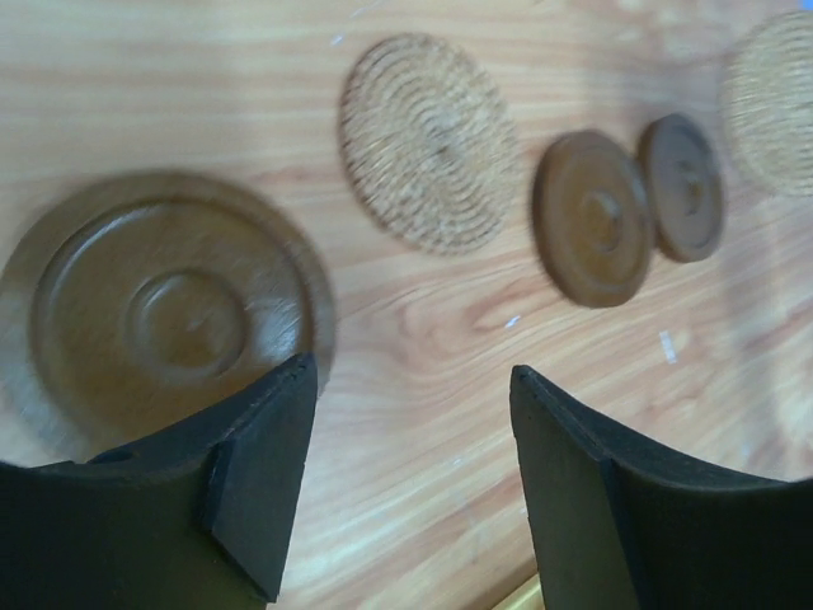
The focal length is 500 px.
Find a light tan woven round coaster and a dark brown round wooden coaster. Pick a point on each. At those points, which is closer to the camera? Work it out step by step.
Light tan woven round coaster: pixel (430, 149), depth: about 23.9 cm
Dark brown round wooden coaster: pixel (593, 231), depth: about 30.1 cm
Comparison: 23.9 < 30.1
Closer: light tan woven round coaster
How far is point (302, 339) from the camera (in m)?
0.20
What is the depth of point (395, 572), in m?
0.22
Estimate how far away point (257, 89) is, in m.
0.20
